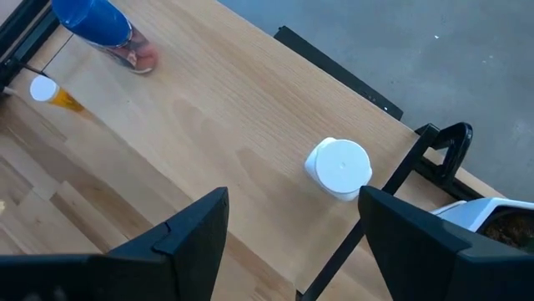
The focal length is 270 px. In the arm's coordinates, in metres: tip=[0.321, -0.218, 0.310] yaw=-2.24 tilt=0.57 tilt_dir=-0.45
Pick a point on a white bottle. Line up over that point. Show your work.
White bottle: pixel (339, 167)
Spot straight below the gripper: (306, 201)
Gap right in the image ≈ 0.025 m
Gap up in the image ≈ 0.023 m
Image right, in the arm's axes = (cos(yaw), sin(yaw)) = (cos(-2.24), sin(-2.24)) = (-0.620, -0.784)
Image up, in the arm's axes = (-sin(yaw), cos(yaw)) = (0.784, -0.620)
Move = gap right × image right + gap up × image up = 0.025 × (-0.620, -0.784) + 0.023 × (0.784, -0.620) = (0.003, -0.034) m
Target = tip + move = (0.321, -0.218) + (0.003, -0.034) = (0.324, -0.252) m
Length of the move = √(0.003² + (-0.034)²) = 0.034 m
Lined up before the move (within 0.02 m)? 0.034 ≥ 0.02, so no
